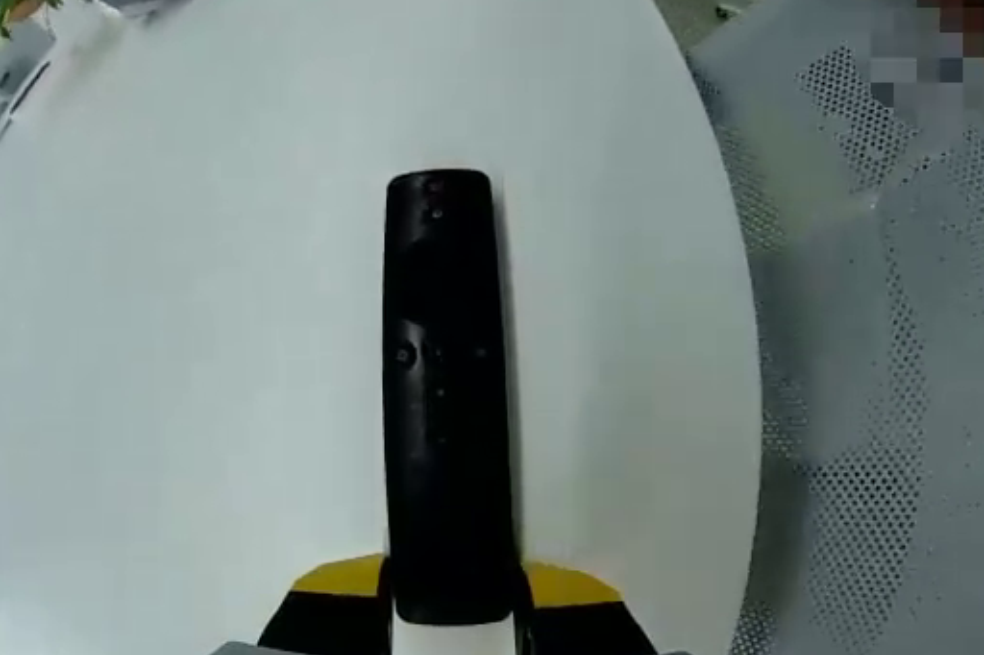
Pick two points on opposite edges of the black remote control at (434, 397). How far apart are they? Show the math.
True size: about 3.5 cm
Edges: (383, 399), (506, 395)
Size in the image = sqrt((506 - 383)^2 + (399 - 395)^2) = 123 px
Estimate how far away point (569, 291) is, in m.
0.135
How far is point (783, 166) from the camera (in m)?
0.130
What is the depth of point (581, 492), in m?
0.122
